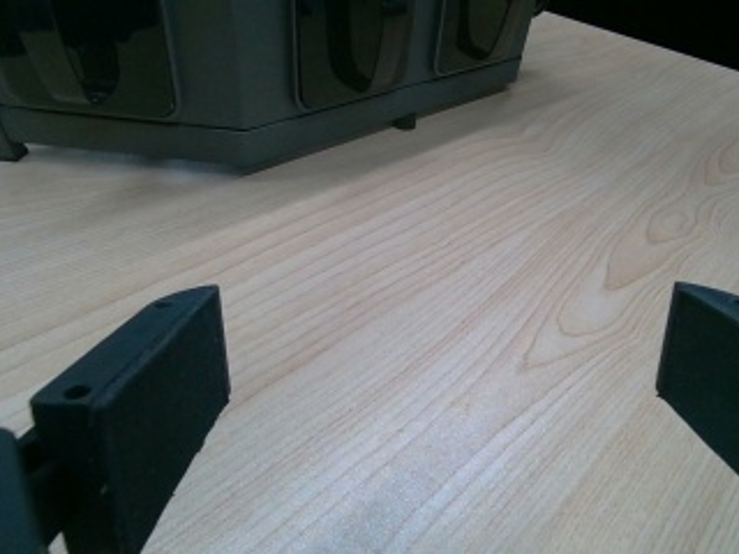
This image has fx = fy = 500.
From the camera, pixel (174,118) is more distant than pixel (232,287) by 3 cm.
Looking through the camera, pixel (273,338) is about 17 cm away.
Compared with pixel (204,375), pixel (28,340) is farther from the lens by 8 cm.
